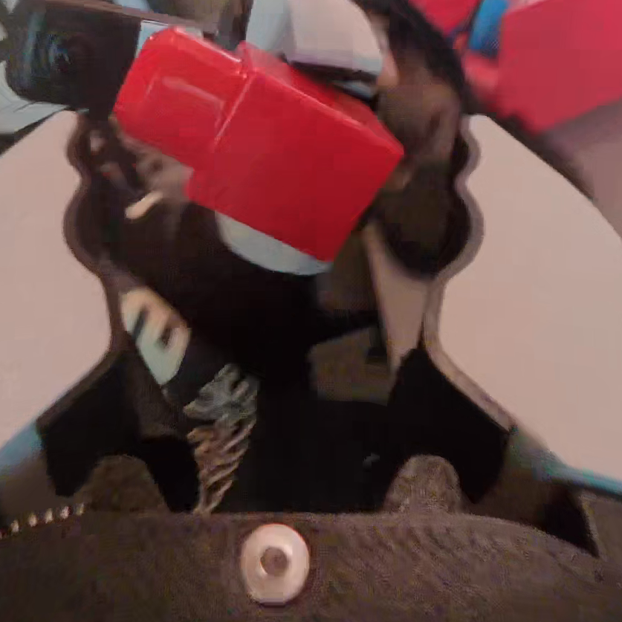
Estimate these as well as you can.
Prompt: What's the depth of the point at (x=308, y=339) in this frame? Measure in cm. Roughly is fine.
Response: 44 centimeters

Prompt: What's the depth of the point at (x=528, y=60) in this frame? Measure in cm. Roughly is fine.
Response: 40 centimeters

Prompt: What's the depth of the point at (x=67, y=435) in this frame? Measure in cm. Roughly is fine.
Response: 7 centimeters

